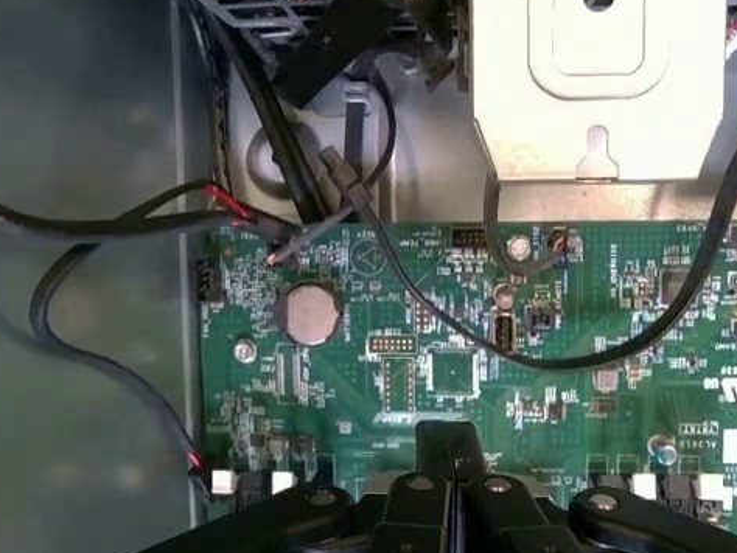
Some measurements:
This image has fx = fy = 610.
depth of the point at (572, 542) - 85 mm
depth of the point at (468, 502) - 107 mm
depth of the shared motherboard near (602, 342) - 200 mm
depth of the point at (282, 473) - 201 mm
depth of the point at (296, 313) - 209 mm
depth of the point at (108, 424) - 168 mm
